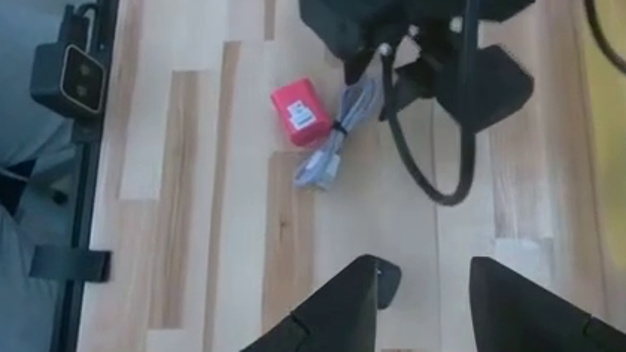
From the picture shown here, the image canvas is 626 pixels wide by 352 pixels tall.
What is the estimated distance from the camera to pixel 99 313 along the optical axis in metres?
0.392

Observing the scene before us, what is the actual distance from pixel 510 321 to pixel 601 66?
1.220 feet

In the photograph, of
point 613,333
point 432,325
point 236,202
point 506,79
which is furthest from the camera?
point 236,202

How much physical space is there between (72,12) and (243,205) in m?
0.209

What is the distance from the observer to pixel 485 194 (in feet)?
1.183

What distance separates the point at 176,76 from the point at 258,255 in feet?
0.559

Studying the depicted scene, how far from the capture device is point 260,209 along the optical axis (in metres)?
0.389

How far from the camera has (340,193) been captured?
1.250 ft

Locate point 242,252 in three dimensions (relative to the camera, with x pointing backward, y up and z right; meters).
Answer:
(-0.383, -0.060, -0.053)

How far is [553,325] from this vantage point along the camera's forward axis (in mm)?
67

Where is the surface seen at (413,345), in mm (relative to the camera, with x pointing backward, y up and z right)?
(-343, -124, 74)

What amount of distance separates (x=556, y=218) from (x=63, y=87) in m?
0.382

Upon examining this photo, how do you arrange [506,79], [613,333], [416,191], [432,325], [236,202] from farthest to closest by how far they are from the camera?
[236,202], [416,191], [432,325], [506,79], [613,333]

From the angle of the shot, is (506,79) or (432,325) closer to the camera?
(506,79)

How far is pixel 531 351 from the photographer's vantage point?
0.069 m

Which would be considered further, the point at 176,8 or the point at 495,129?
the point at 176,8

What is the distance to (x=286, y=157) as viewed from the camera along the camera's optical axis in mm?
396

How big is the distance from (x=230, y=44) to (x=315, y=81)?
0.083 meters

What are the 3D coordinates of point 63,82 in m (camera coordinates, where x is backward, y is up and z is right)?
(-0.386, 0.068, -0.182)

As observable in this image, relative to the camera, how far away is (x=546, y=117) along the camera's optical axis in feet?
1.202

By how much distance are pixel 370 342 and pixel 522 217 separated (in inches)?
11.92

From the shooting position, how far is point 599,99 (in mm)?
361

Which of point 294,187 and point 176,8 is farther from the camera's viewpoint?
point 176,8
